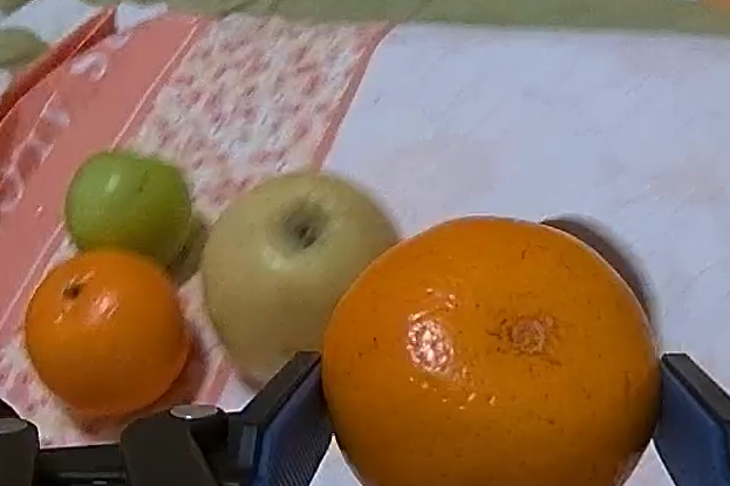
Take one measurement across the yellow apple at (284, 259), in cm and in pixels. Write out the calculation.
Actual size ~ 6.9 cm
Edges: (222, 349), (342, 177)
Size in pixels = sqrt((342 - 222)**2 + (349 - 177)**2) = 210 px
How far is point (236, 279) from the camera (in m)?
0.265
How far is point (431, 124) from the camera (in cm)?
38.4
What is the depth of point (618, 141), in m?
0.364
